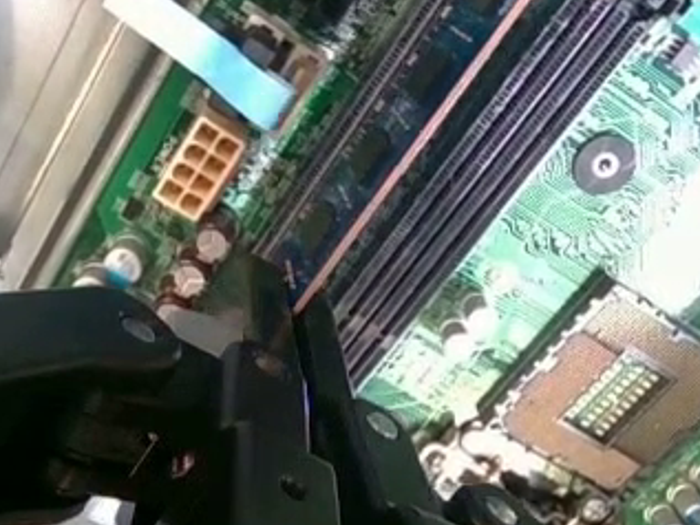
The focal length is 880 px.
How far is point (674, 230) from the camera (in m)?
0.174
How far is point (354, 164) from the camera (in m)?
0.165
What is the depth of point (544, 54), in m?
0.154
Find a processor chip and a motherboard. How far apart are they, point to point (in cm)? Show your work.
Processor chip: pixel (608, 398), depth ≈ 19.3 cm
Motherboard: pixel (603, 170), depth ≈ 16.9 cm
Gap across the image ≈ 4.7 cm
Depth gap = 19.3 - 16.9 = 2.4 cm
Total distance = √(gap across the image² + depth gap²) = √(4.7² + 2.4²) = 5.3 cm
